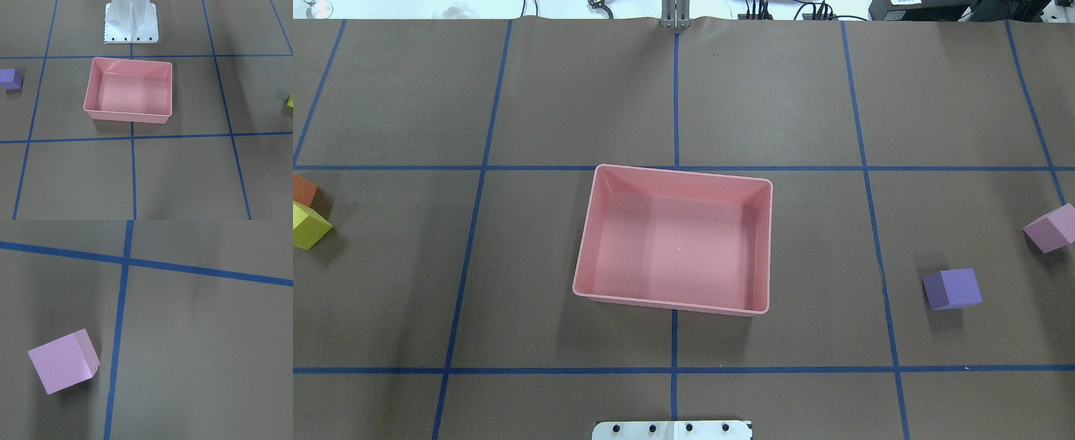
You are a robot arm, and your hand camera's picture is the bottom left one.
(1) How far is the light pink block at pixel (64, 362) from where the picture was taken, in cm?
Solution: approximately 26.3 cm
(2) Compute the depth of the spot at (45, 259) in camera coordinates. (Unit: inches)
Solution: approximately 12.1 in
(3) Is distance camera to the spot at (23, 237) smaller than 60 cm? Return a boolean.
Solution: true
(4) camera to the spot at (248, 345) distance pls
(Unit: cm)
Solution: approximately 34.0 cm
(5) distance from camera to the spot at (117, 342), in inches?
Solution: approximately 12.9 in
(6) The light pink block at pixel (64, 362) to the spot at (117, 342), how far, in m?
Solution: approximately 0.089 m
